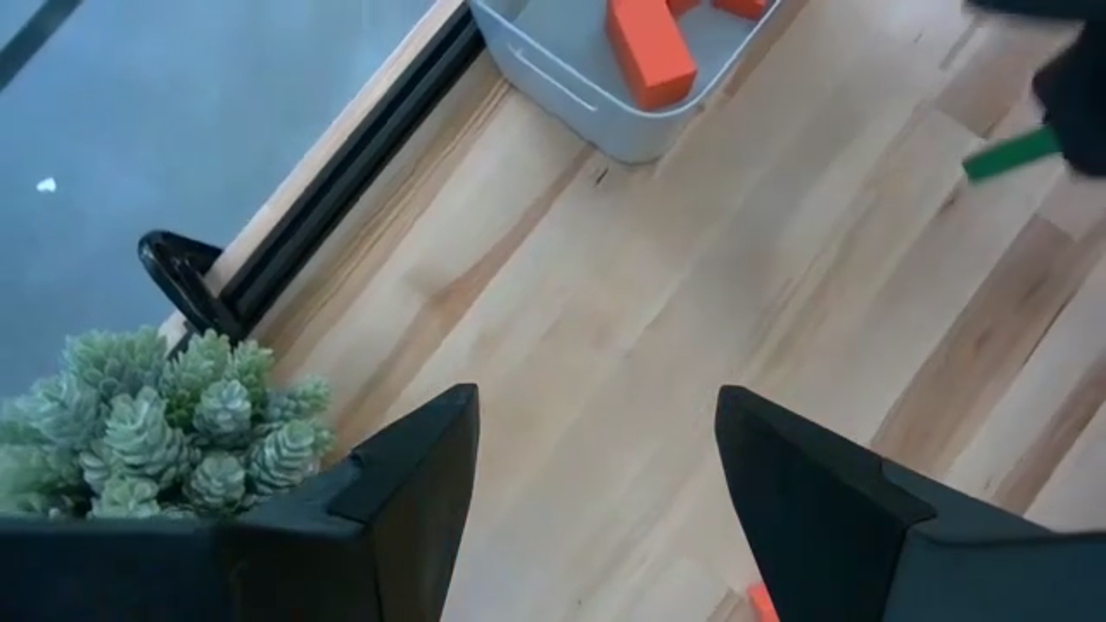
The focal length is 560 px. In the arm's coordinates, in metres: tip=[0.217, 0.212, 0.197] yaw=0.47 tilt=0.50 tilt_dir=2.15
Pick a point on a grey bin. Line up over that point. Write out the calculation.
Grey bin: at (590, 85)
Going straight down, the gripper lands at: (599, 403)
Error right in the picture ~ -0.002 m
Error up in the picture ~ 0.148 m
Picture right, in the arm's axes = (cos(yaw), sin(yaw)) = (cos(0.47), sin(0.47)) = (0.892, 0.453)
Picture up, in the arm's axes = (-sin(yaw), cos(yaw)) = (-0.453, 0.892)
Move = error right * picture right + error up * picture up = -0.002 * (0.892, 0.453) + 0.148 * (-0.453, 0.892) = (-0.069, 0.131) m
New position = tip + move = (0.217, 0.212) + (-0.069, 0.131) = (0.148, 0.343) m
Length of the move = sqrt((-0.069)**2 + 0.131**2) = 0.148 m
Lined up before the move (within 0.02 m)? 0.148 >= 0.02, so no
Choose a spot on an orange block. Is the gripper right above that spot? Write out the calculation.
Orange block: at (654, 57)
Going straight down, the gripper lands at: (599, 403)
Error right in the picture ~ 0.032 m
Error up in the picture ~ 0.185 m
Picture right, in the arm's axes = (cos(yaw), sin(yaw)) = (cos(0.47), sin(0.47)) = (0.892, 0.453)
Picture up, in the arm's axes = (-sin(yaw), cos(yaw)) = (-0.453, 0.892)
Move = error right * picture right + error up * picture up = 0.032 * (0.892, 0.453) + 0.185 * (-0.453, 0.892) = (-0.055, 0.180) m
New position = tip + move = (0.217, 0.212) + (-0.055, 0.180) = (0.162, 0.392) m
Length of the move = sqrt((-0.055)**2 + 0.180**2) = 0.188 m
Lined up (within 0.02 m)? 0.188 >= 0.02, so no
